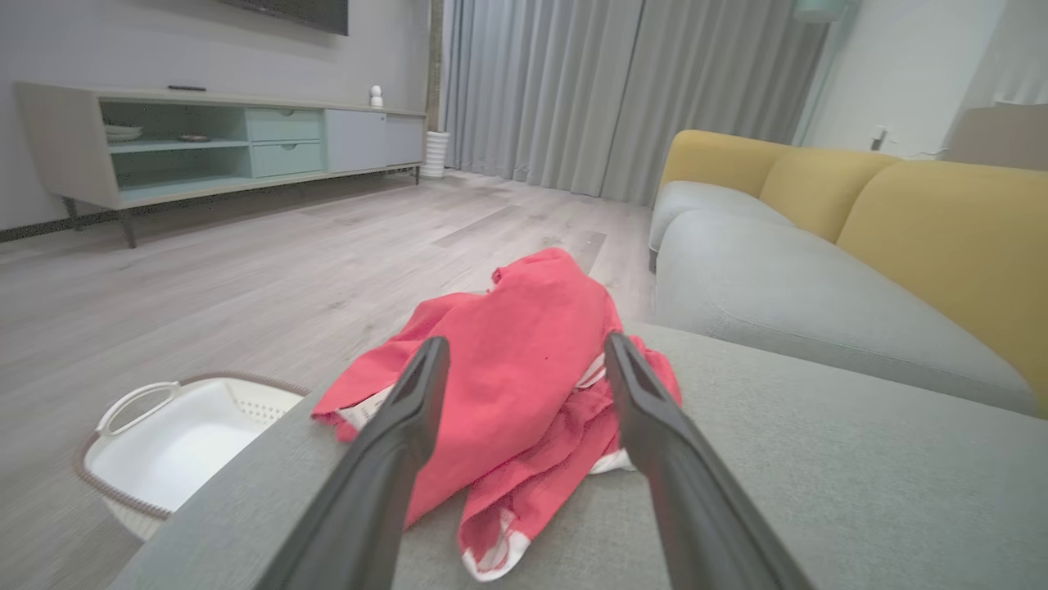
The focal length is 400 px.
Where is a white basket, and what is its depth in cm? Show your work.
Position in the image: (147, 461)
Endpoints: (103, 496), (239, 373)
Apparent size = √((239 − 103)² + (496 − 373)²) = 183 px
Actual size ≈ 23.5 cm
Distance = focal length × actual size ÷ apparent size = 400 × 23.5 ÷ 183 = 51.4 cm
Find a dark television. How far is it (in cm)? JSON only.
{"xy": [329, 21], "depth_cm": 217.2}
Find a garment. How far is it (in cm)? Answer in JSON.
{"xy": [529, 423], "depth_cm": 22.6}
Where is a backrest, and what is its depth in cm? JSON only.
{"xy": [947, 220], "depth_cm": 94.7}
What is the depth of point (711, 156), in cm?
260.8
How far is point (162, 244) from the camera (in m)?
1.395
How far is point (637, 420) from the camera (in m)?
0.080
